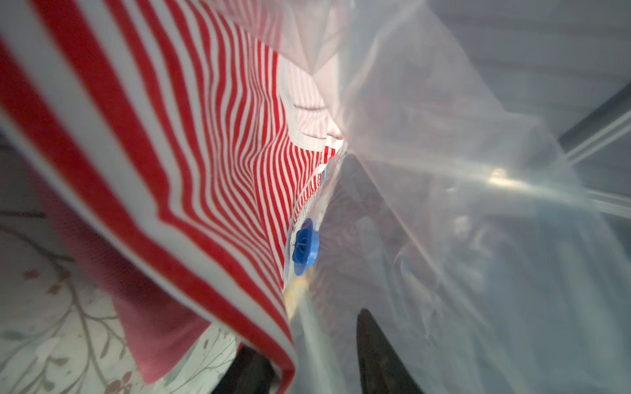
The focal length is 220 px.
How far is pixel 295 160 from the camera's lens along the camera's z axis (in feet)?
0.601

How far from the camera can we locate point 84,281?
9.4cm

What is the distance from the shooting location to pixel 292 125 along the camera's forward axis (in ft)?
0.546

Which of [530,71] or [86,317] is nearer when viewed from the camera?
[86,317]

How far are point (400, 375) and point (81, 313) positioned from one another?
131mm

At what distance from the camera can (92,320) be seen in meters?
0.102

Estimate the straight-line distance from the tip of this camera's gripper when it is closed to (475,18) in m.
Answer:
0.444

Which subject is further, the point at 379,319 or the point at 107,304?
the point at 379,319

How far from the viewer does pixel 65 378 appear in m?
0.097

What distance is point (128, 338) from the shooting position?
117mm

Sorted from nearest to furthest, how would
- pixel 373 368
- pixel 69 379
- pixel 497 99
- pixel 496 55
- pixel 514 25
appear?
1. pixel 373 368
2. pixel 69 379
3. pixel 514 25
4. pixel 496 55
5. pixel 497 99

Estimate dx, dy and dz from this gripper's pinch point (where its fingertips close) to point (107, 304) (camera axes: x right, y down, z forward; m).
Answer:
(-0.100, -0.002, 0.011)

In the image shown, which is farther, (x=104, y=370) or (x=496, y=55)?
(x=496, y=55)

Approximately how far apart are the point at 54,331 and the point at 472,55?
1.751 feet

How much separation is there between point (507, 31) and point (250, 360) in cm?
48.2

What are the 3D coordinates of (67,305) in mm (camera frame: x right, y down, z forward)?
(-102, 42, 91)

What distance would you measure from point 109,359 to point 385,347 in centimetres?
14.0

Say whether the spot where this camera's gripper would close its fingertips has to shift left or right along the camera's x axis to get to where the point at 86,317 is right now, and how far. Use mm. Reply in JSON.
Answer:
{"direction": "left", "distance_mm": 103}

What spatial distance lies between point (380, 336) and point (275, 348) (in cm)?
3.7

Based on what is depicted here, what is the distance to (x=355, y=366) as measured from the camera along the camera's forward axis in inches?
9.52

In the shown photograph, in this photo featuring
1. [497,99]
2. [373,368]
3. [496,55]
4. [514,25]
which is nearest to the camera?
[373,368]

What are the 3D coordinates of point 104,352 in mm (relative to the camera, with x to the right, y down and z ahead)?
(-106, 73, 110)

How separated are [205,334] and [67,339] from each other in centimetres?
11.0

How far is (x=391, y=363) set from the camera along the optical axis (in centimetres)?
6.6

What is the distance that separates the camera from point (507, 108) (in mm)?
419

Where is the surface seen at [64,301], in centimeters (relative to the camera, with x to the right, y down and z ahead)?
(-10.2, 4.0, 8.9)

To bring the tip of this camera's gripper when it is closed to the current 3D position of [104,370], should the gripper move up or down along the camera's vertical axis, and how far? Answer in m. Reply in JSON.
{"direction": "down", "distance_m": 0.033}
